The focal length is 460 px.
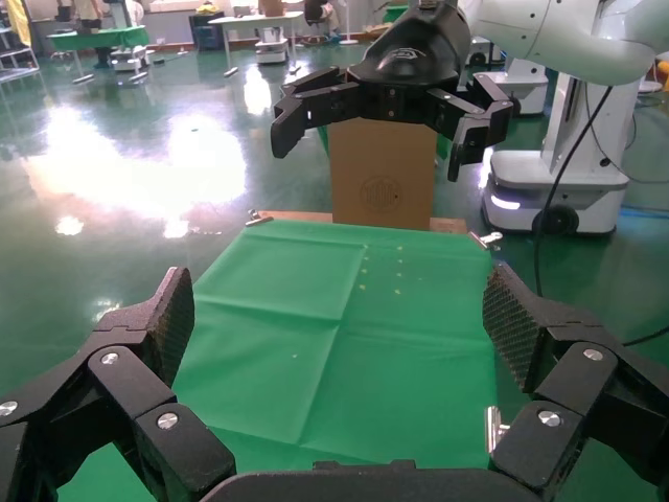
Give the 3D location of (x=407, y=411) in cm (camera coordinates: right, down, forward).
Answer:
(10.5, 23.4, 66.7)

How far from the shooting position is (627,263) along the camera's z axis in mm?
2077

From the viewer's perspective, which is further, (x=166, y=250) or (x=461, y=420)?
(x=166, y=250)

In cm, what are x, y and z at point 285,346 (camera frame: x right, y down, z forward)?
(-8.4, 16.3, 76.9)

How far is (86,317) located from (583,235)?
234.6cm

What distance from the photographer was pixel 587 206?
2.198m

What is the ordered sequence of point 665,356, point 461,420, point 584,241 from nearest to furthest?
point 461,420, point 665,356, point 584,241

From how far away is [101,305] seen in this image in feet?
6.475

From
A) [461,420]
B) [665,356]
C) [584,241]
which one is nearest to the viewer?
[461,420]

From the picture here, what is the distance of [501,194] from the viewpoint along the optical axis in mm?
2341

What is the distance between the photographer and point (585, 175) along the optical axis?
2.141 m

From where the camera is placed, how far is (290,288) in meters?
0.908

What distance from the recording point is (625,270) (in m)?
2.037

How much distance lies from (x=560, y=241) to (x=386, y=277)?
161.5 cm

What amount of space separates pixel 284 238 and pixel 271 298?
0.733 feet

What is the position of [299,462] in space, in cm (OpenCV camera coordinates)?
(-4.7, 27.8, 59.1)

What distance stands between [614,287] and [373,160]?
1154 mm

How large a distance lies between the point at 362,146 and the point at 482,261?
781 millimetres

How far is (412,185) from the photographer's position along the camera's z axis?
66.61 inches

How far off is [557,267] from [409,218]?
778 mm

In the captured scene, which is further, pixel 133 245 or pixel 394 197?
pixel 133 245

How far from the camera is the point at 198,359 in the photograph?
2.422 ft

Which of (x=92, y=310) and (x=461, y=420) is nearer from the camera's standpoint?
(x=461, y=420)
